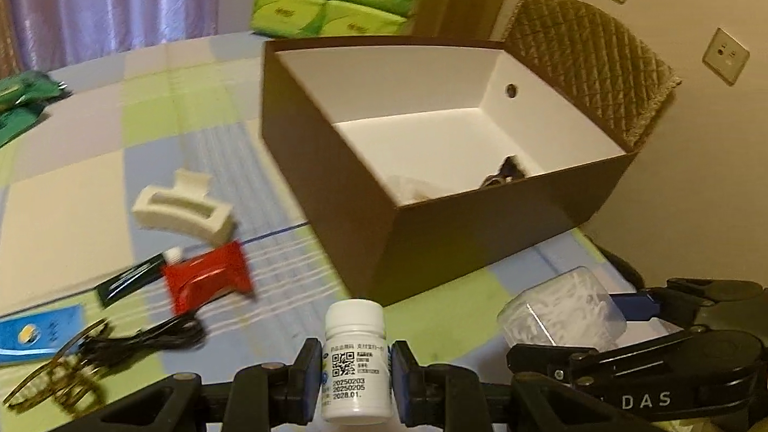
Prompt: gripper aperture needed for the small white bottle, in inches?
Response: roughly 0.9 in

Prompt: closer to camera: the blue tube at x=31, y=337 or the small white bottle?
Response: the small white bottle

